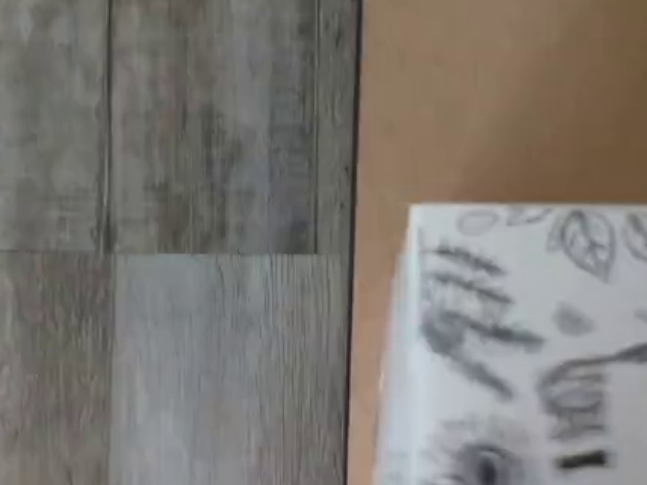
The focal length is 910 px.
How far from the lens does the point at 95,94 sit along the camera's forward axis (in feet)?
1.278

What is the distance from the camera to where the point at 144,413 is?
376 mm

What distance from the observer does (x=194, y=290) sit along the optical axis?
38.0 cm

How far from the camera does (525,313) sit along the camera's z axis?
4.65 inches

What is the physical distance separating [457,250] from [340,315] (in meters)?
0.259

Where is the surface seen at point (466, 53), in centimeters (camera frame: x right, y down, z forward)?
(4.9, -6.5, 31.0)

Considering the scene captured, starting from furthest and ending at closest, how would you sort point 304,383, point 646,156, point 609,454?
1. point 304,383
2. point 646,156
3. point 609,454

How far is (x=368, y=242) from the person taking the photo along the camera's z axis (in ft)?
1.005

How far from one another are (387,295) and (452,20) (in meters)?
0.097

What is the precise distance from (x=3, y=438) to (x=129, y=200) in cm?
10.7

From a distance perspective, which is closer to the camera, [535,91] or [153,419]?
[535,91]

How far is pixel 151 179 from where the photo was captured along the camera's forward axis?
38.5 cm

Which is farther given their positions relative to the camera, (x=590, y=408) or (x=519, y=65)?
(x=519, y=65)

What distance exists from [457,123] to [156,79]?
14.4cm

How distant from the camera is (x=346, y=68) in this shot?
0.387 meters

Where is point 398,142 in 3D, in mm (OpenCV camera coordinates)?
(25, -34, 308)

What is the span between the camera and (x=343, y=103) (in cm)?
38.6

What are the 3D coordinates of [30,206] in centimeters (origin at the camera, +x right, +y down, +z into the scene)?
(-12.0, -1.5, 38.5)

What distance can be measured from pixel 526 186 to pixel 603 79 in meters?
0.045

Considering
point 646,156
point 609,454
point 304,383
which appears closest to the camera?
point 609,454

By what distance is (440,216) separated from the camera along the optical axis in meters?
0.122

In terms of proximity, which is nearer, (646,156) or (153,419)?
(646,156)
